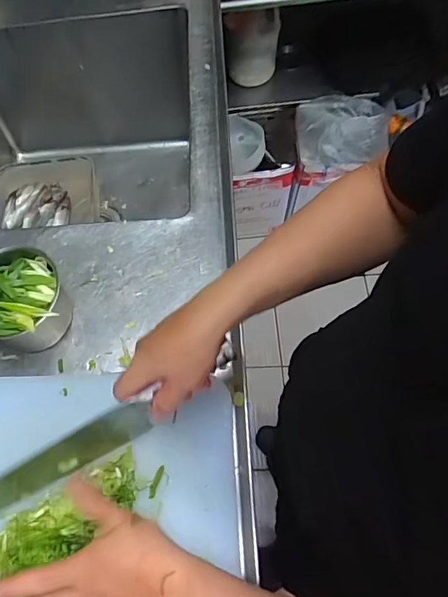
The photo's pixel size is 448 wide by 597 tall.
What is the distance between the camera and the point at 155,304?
1.957 feet

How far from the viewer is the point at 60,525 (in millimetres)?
416

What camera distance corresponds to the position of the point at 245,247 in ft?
5.168

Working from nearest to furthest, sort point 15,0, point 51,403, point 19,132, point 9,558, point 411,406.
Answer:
point 9,558 → point 51,403 → point 411,406 → point 15,0 → point 19,132

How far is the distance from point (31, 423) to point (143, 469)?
14.3 cm

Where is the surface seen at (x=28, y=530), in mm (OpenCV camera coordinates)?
(-192, 227, 412)

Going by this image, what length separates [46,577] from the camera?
36.4cm

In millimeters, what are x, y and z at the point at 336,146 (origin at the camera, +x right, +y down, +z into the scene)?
(291, -409, 1261)

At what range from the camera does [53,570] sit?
36.7cm

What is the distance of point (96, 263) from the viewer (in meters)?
0.624

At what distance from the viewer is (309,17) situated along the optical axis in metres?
1.399

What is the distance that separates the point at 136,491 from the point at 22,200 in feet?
2.543

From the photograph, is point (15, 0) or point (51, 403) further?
point (15, 0)

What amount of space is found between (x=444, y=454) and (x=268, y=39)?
3.874 ft

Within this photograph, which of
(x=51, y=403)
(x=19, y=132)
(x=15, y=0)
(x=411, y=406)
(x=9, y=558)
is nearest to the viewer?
(x=9, y=558)

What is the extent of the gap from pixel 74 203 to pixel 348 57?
80.7 centimetres

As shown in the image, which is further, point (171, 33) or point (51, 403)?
point (171, 33)

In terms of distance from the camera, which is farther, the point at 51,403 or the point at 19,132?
the point at 19,132

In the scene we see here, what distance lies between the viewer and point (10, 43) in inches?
34.52

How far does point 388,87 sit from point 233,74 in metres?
0.497

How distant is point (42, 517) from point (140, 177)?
0.858m

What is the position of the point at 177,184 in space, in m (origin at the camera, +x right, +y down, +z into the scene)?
(-0.123, -0.282, 1.098)

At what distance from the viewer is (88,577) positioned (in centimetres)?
36.2
